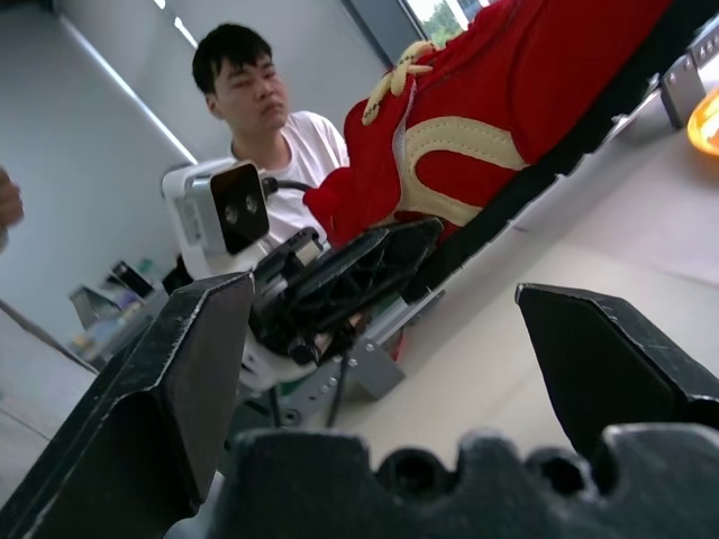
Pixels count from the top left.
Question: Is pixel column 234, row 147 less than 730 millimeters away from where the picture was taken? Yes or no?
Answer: No

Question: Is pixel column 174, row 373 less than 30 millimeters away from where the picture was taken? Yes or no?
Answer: No

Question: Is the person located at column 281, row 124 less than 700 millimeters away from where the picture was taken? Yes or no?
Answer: No

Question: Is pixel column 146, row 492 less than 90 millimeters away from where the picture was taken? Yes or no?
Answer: Yes

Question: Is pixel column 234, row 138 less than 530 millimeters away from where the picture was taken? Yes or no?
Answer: No

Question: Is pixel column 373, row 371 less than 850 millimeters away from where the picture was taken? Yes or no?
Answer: Yes

